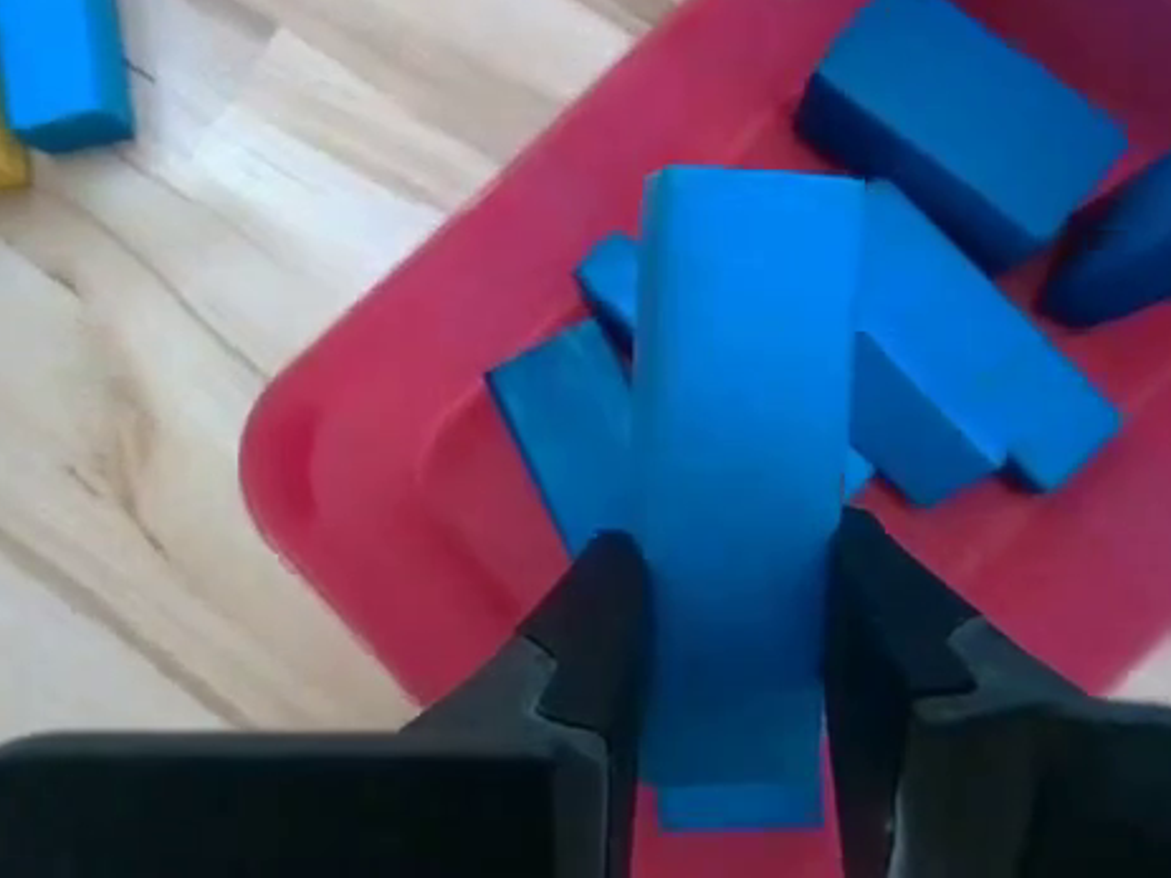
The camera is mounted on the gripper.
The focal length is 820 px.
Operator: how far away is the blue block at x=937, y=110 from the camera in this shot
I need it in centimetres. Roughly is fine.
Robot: 17 cm.
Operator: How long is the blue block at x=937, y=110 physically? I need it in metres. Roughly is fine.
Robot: 0.06 m.
